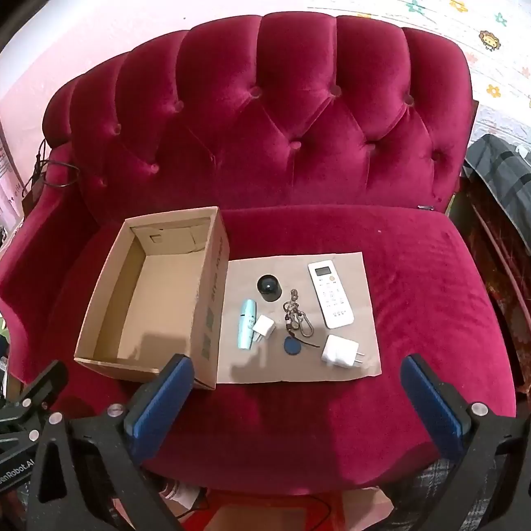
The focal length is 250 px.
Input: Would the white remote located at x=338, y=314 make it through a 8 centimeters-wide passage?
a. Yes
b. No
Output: a
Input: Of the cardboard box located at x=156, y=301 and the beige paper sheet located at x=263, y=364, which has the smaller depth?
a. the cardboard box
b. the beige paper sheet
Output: b
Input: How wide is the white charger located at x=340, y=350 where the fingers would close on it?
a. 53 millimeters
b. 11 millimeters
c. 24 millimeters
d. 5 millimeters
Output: a
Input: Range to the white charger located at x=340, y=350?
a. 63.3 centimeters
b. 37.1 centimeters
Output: b
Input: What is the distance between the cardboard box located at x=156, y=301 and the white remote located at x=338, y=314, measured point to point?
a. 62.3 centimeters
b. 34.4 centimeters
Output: b
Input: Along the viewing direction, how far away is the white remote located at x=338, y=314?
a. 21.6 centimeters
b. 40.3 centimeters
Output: b
